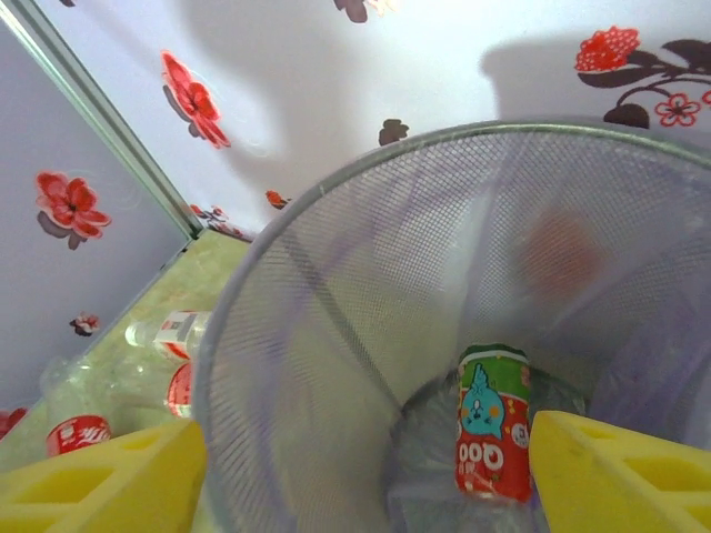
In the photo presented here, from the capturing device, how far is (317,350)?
28.7cm

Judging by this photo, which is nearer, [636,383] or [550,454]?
[550,454]

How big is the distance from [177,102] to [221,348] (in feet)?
1.35

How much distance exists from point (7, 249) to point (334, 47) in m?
0.53

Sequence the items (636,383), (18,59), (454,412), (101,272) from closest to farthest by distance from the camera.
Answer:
(636,383) < (454,412) < (18,59) < (101,272)

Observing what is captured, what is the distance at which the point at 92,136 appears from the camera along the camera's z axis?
621mm

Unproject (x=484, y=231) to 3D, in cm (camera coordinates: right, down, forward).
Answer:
(8.5, -2.4, 29.2)

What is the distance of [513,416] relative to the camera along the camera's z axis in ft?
1.13

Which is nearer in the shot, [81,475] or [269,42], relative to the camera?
[81,475]

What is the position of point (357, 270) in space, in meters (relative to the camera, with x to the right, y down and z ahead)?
(-0.001, 0.002, 0.290)

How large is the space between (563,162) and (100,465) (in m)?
0.24

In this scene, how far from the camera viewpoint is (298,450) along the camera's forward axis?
255 millimetres

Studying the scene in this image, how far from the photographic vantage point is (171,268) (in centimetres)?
69.6

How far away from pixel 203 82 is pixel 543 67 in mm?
346

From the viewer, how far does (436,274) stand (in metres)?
0.32

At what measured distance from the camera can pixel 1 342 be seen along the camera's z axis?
0.59 metres

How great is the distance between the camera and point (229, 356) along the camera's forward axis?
214 millimetres

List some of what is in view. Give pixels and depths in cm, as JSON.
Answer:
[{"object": "bin", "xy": [290, 332], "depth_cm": 26.1}, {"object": "cartoon label", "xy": [494, 433], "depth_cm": 34.0}]
